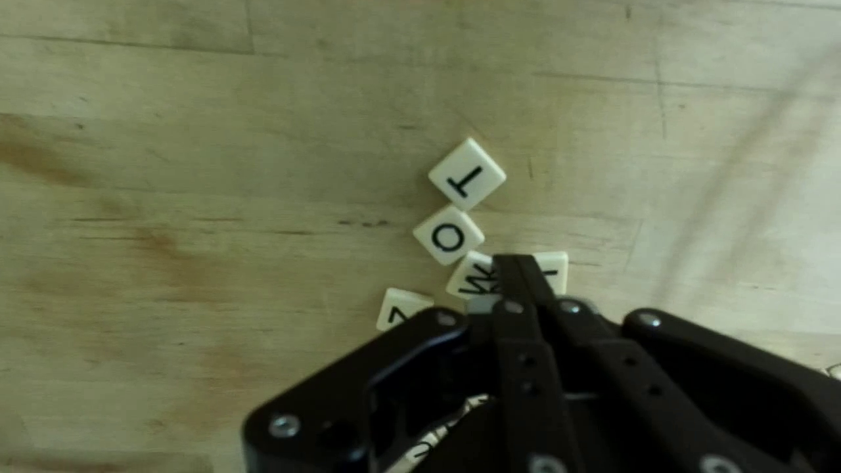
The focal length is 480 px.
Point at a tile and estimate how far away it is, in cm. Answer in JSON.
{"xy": [468, 175], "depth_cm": 15.5}
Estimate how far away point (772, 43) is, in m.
0.14
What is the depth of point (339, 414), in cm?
8.9
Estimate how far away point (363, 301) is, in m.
0.19
